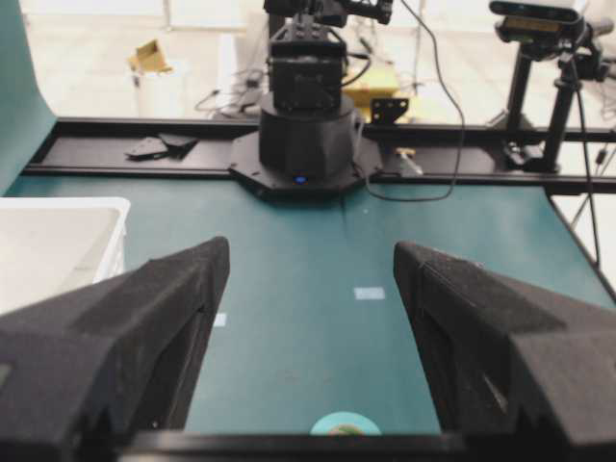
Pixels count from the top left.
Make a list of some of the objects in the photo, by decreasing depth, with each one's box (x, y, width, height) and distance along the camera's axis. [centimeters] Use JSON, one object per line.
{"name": "white plastic bin", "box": [132, 60, 58, 58], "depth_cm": 242.2}
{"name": "white plastic bin", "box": [0, 198, 130, 118], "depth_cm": 52.1}

